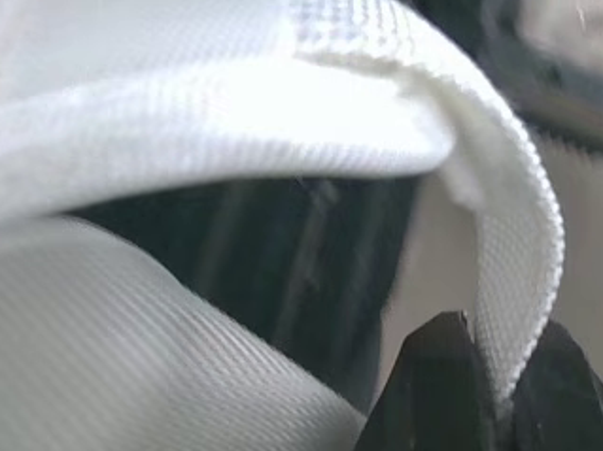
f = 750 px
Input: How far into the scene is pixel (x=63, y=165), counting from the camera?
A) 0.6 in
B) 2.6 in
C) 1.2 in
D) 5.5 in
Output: B
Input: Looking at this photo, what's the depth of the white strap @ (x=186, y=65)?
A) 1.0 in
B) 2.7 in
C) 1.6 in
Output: B
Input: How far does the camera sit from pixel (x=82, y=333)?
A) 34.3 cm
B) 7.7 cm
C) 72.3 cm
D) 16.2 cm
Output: B
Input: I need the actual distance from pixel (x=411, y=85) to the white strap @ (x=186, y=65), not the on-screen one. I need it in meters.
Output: 0.021 m
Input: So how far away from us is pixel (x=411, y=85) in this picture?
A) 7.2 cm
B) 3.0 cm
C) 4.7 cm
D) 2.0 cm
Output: A
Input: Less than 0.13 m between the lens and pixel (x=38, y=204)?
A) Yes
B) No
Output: A
